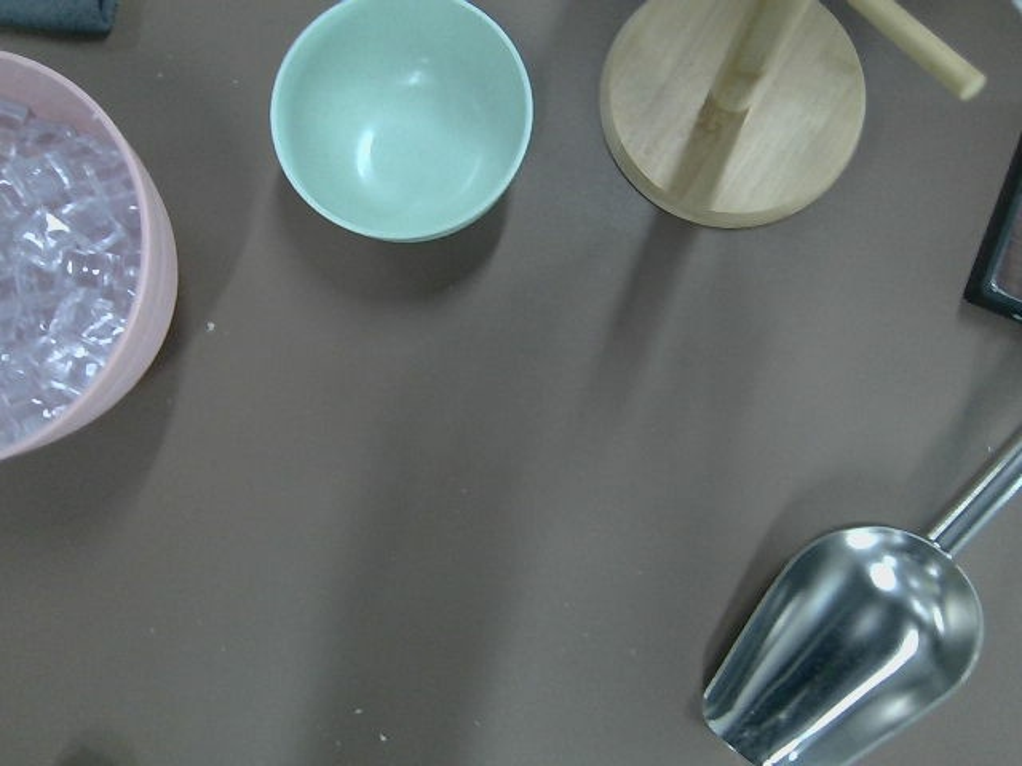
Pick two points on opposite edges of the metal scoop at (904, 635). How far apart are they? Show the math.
Real span ≈ 9.4 cm
Edge pixels: (835, 533), (946, 697)
Span in the image = √((946 - 835)² + (697 - 533)²) = 198 px
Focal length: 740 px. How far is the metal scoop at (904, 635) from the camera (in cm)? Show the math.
Distance = focal length × real span / span in the image = 740 × 9.4 / 198 = 35.1 cm
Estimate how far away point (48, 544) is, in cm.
41.5
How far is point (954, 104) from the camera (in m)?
0.427
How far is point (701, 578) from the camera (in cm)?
40.2
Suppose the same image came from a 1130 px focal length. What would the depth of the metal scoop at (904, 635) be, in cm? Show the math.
Distance = focal length × real span / span in the image = 1130 × 9.4 / 198 = 53.6 cm
